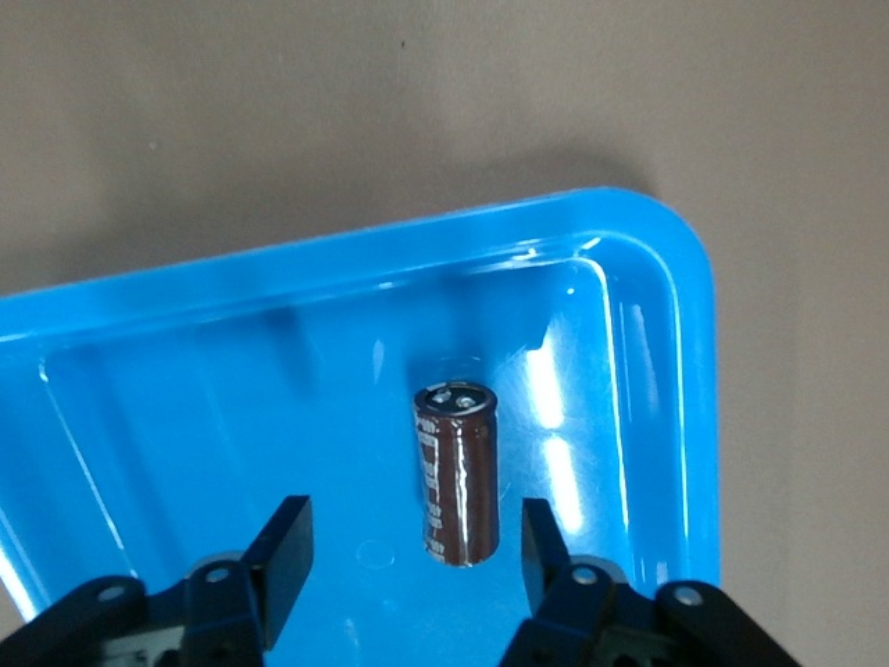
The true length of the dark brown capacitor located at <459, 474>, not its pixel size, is 7 centimetres.
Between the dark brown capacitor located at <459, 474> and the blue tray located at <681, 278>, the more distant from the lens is the dark brown capacitor.
